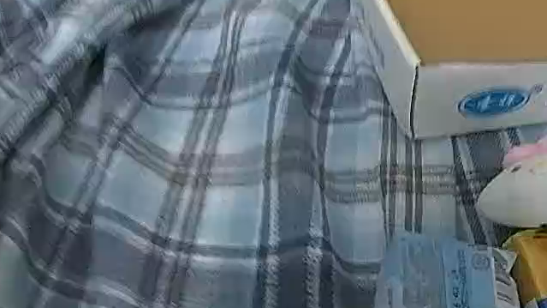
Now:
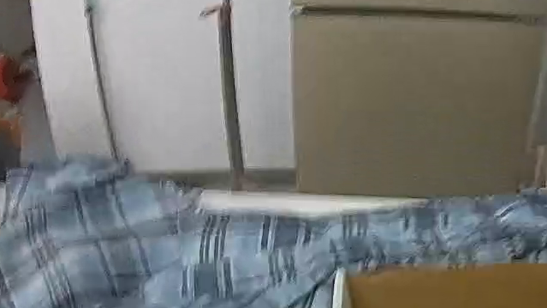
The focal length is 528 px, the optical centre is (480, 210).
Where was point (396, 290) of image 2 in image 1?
out of view
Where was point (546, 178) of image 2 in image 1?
out of view
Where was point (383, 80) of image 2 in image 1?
out of view
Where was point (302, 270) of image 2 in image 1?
out of view
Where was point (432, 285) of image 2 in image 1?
out of view
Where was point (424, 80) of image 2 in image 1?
out of view
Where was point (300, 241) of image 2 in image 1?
out of view
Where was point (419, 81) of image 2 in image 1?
out of view
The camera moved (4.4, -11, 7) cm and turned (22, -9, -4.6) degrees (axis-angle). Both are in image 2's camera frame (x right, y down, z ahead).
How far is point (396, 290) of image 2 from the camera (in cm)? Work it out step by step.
Match in image 1: out of view, so can't triangulate
Depth: about 27.7 cm
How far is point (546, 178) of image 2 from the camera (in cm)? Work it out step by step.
Match in image 1: out of view, so can't triangulate
Depth: about 149.5 cm
